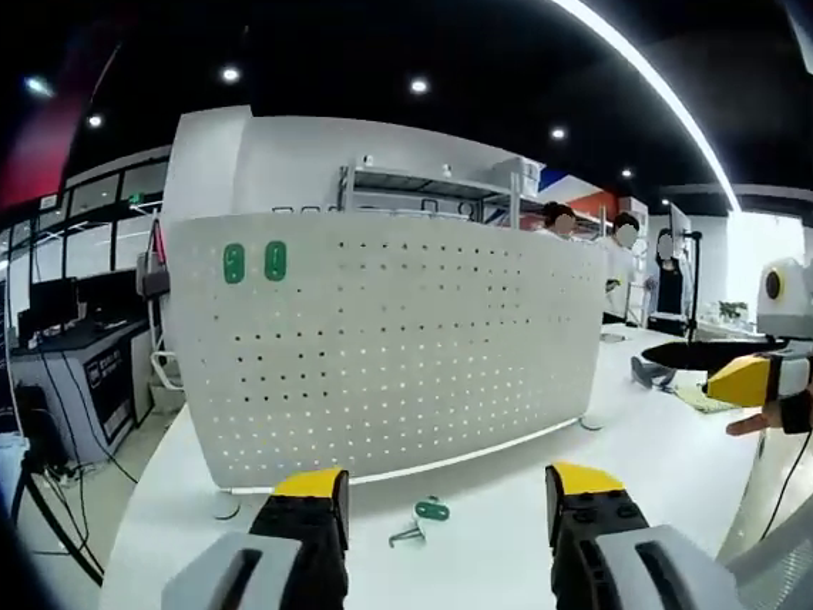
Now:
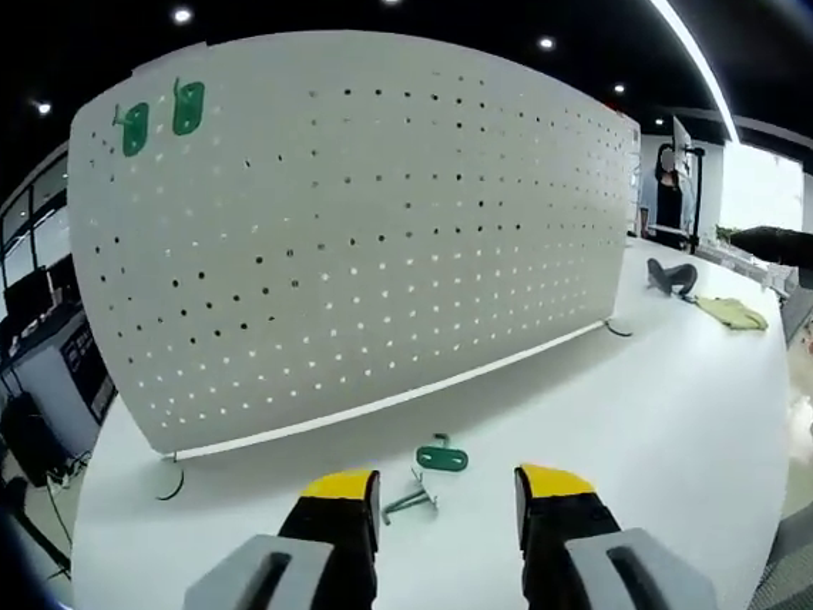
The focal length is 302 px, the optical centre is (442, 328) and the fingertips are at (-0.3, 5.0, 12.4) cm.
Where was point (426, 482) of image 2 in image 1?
[421, 525]
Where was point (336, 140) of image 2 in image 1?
[355, 280]
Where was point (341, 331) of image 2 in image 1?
[354, 412]
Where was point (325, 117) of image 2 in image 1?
[347, 263]
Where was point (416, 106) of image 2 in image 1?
[411, 253]
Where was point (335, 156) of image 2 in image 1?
[354, 290]
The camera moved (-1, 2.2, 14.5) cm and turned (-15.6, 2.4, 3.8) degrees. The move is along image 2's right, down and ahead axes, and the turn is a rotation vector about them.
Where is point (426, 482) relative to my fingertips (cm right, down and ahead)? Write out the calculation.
Same point in image 1: (421, 525)
Lens distortion: too large to triangulate
Estimated depth ≈ 23.1 cm
Right of the camera ≈ -1.4 cm
Down from the camera ≈ 13.0 cm
Offset = (right, down, depth) − fingertips = (-1.4, 13.0, 23.1) − (-0.3, 5.0, 12.4) = (-1.1, 8.0, 10.7) cm
Is that point where the fingertips would close? no
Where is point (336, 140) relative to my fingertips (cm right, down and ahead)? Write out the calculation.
Same point in image 1: (355, 280)
Lens distortion: too large to triangulate
Estimated depth ≈ 18.9 cm
Right of the camera ≈ -8.2 cm
Down from the camera ≈ -14.5 cm
Offset = (right, down, depth) − fingertips = (-8.2, -14.5, 18.9) − (-0.3, 5.0, 12.4) = (-7.9, -19.5, 6.5) cm
Is that point where the fingertips would close? no
